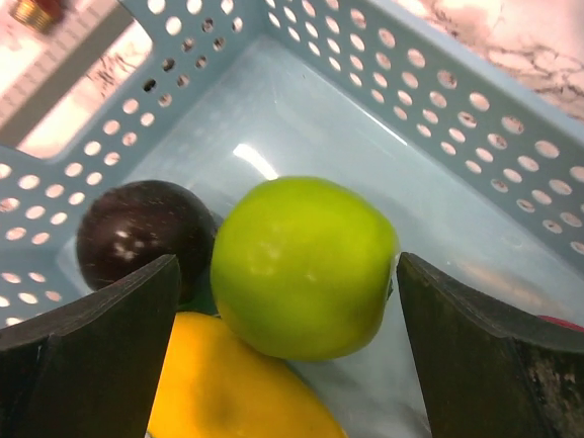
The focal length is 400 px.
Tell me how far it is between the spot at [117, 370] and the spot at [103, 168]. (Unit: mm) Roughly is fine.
155
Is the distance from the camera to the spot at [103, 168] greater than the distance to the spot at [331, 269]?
yes
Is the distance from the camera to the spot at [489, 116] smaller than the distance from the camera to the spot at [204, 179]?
yes
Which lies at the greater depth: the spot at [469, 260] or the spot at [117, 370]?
spot at [469, 260]
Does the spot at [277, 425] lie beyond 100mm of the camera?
yes
